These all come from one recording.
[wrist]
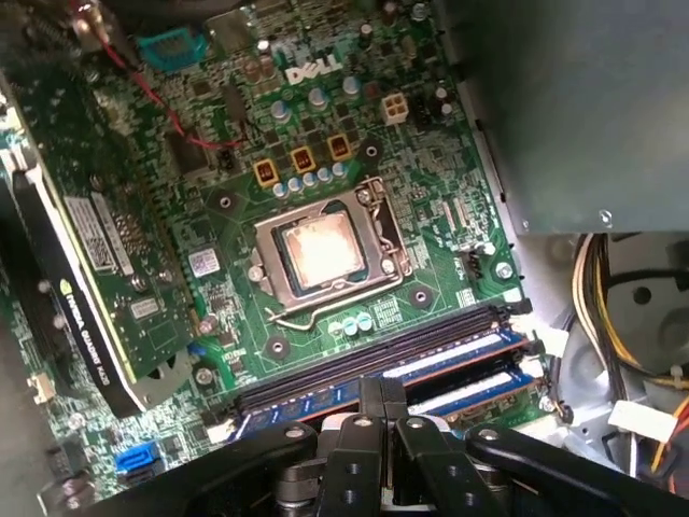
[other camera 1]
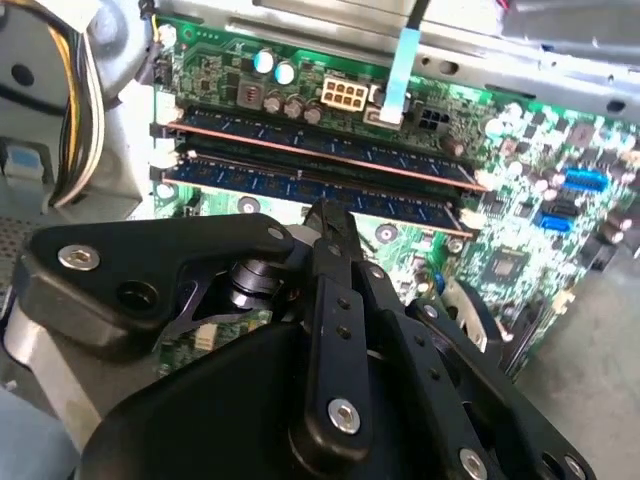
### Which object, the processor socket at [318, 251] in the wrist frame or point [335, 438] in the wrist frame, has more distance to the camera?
That's the processor socket at [318, 251] in the wrist frame.

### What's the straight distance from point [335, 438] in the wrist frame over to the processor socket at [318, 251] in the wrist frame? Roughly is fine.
104 millimeters or so.

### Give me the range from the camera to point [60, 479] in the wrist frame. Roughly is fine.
It's 202 millimeters away.

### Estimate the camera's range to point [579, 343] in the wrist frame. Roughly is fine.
The depth is 226 millimeters.

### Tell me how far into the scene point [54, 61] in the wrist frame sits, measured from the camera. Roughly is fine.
163 millimeters, roughly.

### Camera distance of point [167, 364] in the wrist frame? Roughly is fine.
Point [167, 364] in the wrist frame sits about 169 millimeters away.

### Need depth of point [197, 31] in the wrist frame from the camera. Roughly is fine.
189 millimeters or so.

